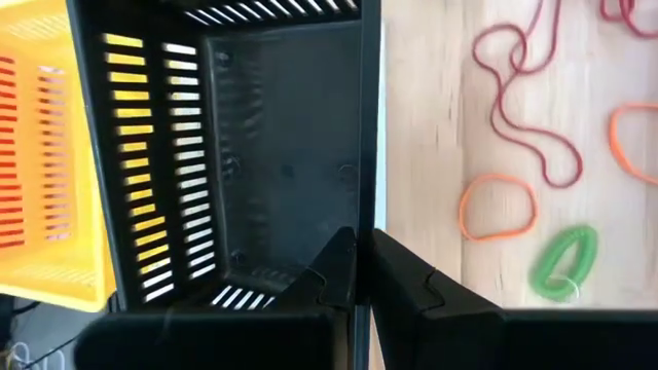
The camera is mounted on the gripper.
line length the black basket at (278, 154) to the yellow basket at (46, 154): 17.8 centimetres
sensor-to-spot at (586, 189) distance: 24.9 centimetres
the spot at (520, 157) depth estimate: 26.3 centimetres
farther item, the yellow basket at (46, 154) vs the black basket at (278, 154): the yellow basket
